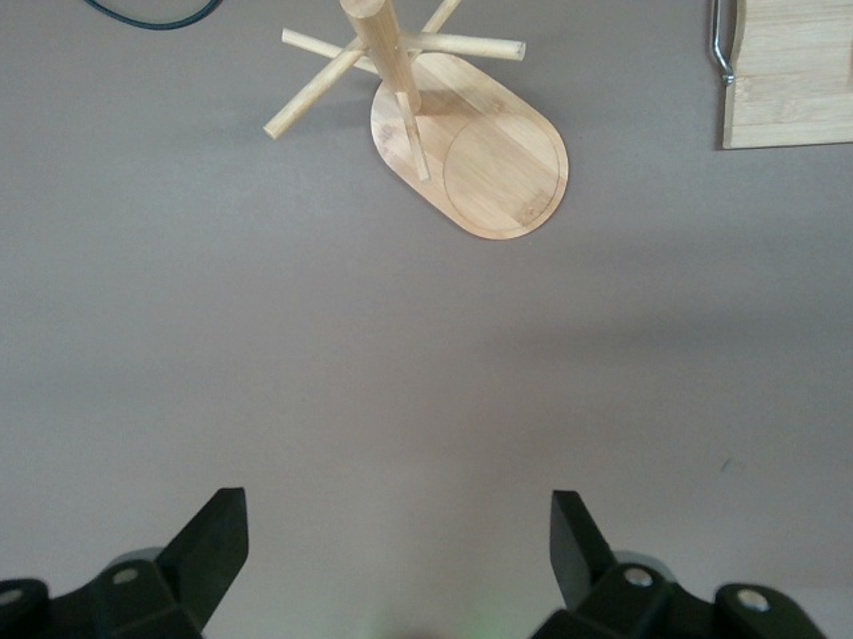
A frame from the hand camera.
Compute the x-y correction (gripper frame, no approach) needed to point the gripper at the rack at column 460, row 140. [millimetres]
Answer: Shift 40 mm right and 219 mm up.
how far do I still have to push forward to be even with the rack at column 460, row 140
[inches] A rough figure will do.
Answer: The rack at column 460, row 140: 15 in.
